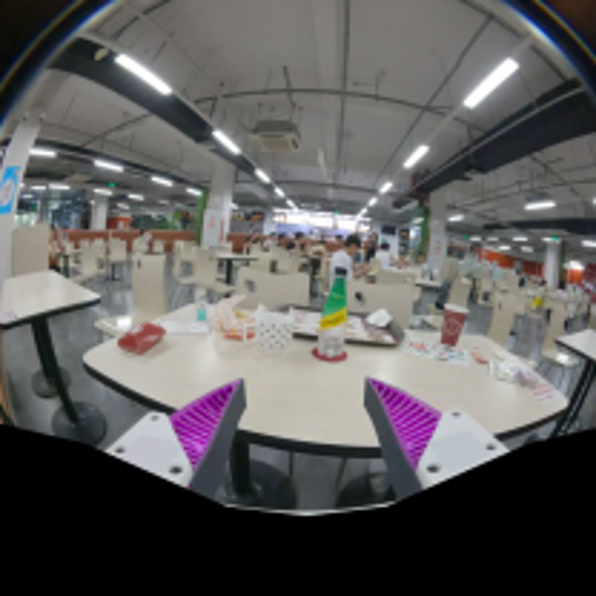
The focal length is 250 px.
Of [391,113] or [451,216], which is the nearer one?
[391,113]

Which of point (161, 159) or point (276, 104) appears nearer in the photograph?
point (276, 104)

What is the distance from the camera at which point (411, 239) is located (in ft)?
23.803

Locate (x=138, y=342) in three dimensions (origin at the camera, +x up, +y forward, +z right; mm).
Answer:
(-98, 452, -342)

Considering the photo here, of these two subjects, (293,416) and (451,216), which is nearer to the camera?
(293,416)

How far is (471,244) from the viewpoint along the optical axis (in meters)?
6.675

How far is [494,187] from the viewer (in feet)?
15.535

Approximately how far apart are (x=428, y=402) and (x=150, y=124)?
6217 millimetres

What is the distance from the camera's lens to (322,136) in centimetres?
469.3

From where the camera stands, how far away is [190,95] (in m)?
3.042

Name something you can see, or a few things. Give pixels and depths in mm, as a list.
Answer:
- pale bowl (239,322): 669 mm
- dark flat tray (371,336): 726 mm
- reddish cup (454,325): 683 mm
- tall colourful bottle (333,308): 571 mm
- pale table (273,388): 437 mm

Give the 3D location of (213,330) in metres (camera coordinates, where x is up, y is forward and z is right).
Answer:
(-0.094, 0.674, -0.238)

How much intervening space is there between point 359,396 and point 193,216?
854.8cm

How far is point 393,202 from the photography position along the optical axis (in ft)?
24.058

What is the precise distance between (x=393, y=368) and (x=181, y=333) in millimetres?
547

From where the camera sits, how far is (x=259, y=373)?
0.481m

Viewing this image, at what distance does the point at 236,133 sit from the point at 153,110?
2.458m

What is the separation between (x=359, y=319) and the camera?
89.4 centimetres
